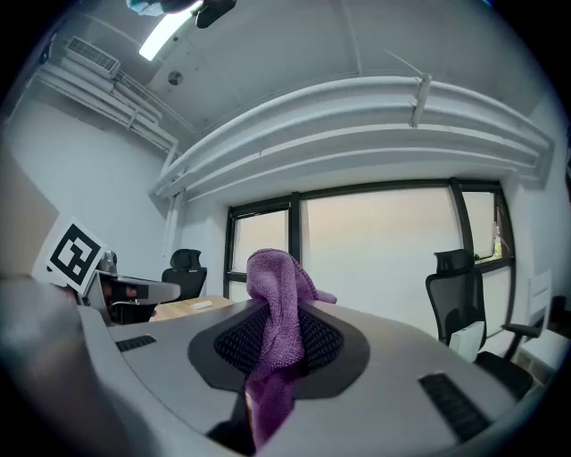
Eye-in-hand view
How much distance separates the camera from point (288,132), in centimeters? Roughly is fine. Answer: 84cm.
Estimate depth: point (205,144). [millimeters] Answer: 866mm.
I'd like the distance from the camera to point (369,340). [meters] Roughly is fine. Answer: 0.05m.
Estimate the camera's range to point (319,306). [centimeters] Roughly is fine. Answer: 9cm.
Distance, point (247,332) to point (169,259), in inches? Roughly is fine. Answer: 80in.
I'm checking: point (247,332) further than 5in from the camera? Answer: No.
